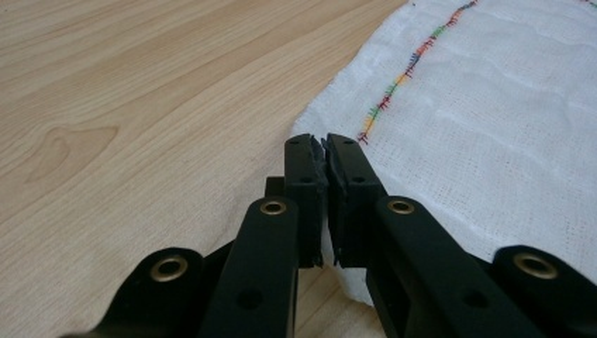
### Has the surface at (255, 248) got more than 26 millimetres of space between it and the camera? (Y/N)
Y

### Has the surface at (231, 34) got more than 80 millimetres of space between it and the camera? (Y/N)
Y

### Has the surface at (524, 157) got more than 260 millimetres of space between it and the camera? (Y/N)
N

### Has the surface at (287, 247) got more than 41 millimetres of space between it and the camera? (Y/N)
Y

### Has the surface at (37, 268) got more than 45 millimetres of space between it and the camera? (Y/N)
Y

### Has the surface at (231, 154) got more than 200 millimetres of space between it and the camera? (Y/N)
N

